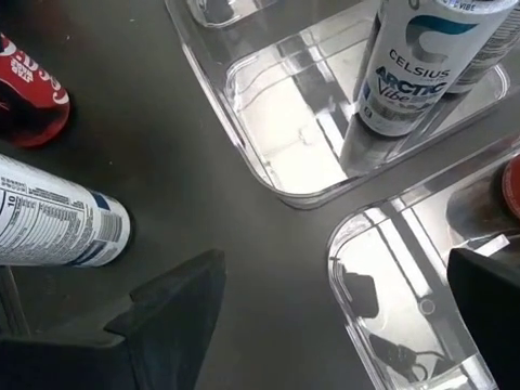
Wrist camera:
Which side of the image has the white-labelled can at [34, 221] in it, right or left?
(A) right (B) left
B
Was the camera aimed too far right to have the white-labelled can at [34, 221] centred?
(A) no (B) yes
B
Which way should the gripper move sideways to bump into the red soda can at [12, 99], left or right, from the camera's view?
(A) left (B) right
A
